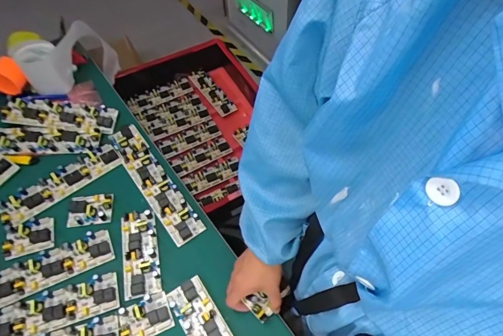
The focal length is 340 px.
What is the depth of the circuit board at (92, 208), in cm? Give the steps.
Edges: (68, 213), (112, 208)
Actual span ≈ 8.9 cm
Apparent span = √((112 − 68)² + (213 − 208)²) = 44 px
Distance = focal length × actual span / apparent span = 340 × 8.9 / 44 = 68.8 cm
